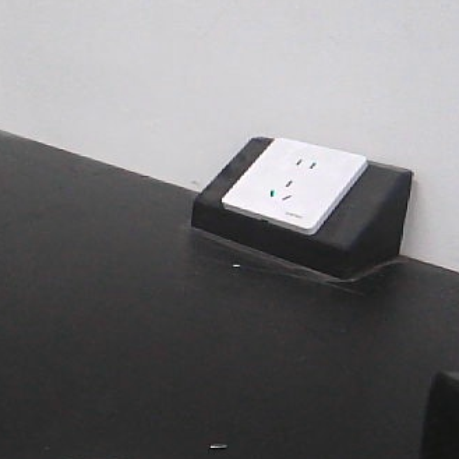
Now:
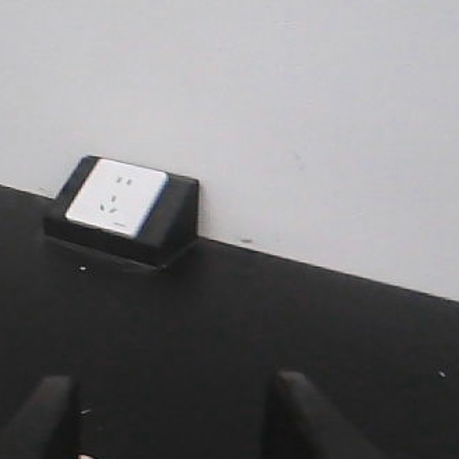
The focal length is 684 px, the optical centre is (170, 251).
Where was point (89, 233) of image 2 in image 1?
[252, 226]
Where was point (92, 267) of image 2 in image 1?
[250, 268]
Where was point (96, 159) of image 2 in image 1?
[270, 140]
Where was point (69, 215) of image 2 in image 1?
[226, 200]
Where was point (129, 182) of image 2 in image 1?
[312, 165]
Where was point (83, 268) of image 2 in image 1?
[237, 268]
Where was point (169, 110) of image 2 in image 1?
[382, 74]
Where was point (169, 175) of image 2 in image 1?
[369, 161]
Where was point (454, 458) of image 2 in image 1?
out of view
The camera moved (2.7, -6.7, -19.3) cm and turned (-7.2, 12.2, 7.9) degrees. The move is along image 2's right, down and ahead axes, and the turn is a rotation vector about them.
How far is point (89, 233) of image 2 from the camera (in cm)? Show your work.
Same point in image 1: (252, 226)
Lens distortion: small
Without the rotation = (252, 226) rotated by (7.2, -12.2, -7.9) degrees = (96, 138)
Parallax in y = 138 − 233 = -95 px
Pixels from centre = 138 − 251 = -113 px
Depth = (focal length × move down − pixels from centre × move ahead) / parallax = (684 × (-6.7) − (-113) × (-19.3)) / (-95) = (-4582.8 − 2180.9) / (-95) = -6763.7 / (-95) = 71.2 cm
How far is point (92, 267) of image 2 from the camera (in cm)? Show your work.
Same point in image 1: (250, 268)
Lens distortion: small
Without the rotation = (250, 268) rotated by (7.2, -12.2, -7.9) degrees = (100, 181)
Parallax in y = 181 − 267 = -86 px
Pixels from centre = 181 − 251 = -70 px
Depth = (focal length × move down − pixels from centre × move ahead) / parallax = (684 × (-6.7) − (-70) × (-19.3)) / (-86) = (-4582.8 − 1351) / (-86) = -5933.8 / (-86) = 69.0 cm
